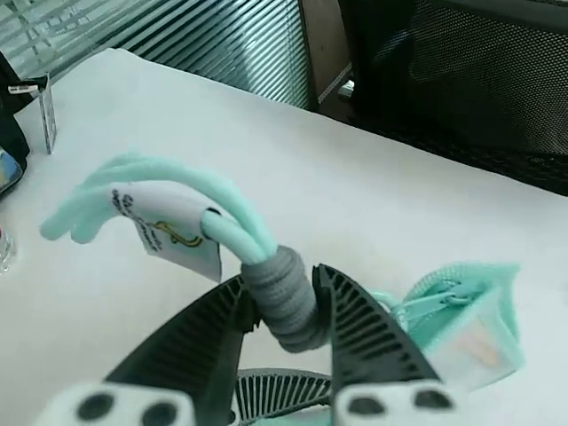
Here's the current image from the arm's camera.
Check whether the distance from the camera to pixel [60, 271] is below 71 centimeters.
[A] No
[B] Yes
B
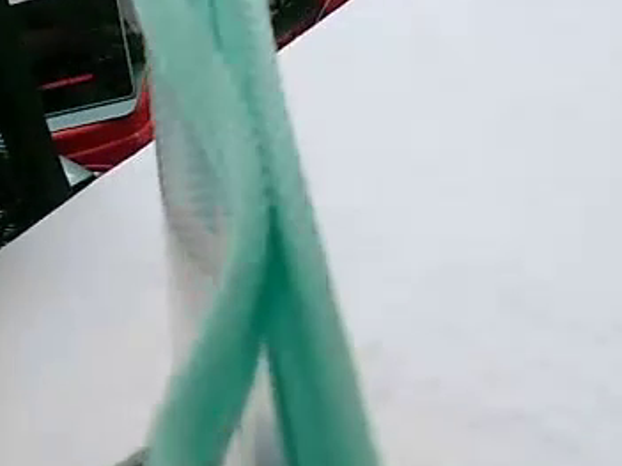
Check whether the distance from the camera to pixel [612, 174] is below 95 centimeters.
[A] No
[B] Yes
B
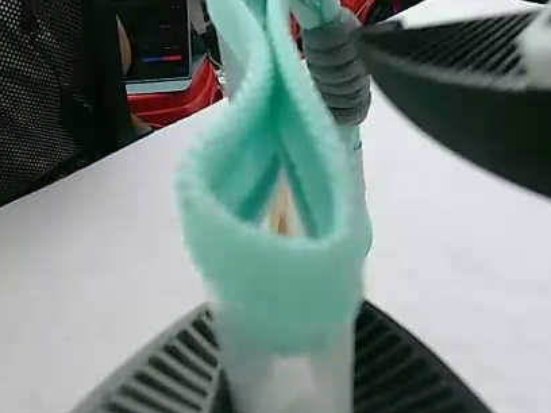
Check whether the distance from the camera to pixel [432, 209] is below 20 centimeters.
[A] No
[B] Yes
A
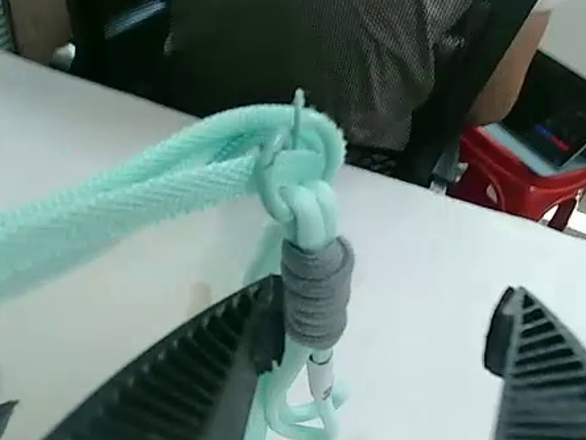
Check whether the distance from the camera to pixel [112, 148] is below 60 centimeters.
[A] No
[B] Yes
B
